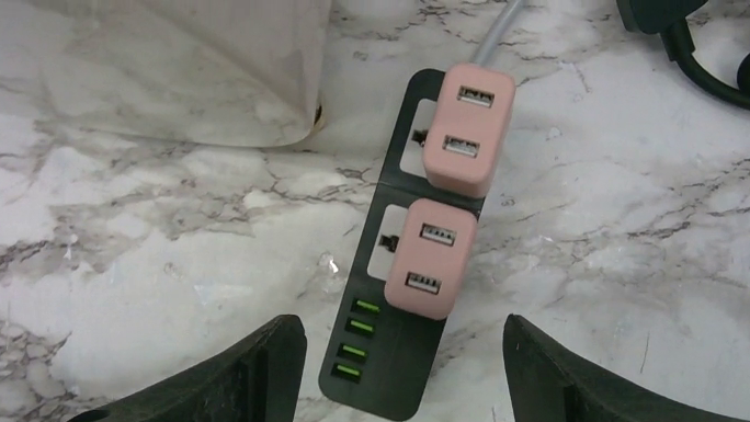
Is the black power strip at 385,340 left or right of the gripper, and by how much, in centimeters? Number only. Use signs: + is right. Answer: -1.0
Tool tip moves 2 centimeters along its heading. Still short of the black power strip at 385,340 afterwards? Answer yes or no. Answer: Yes
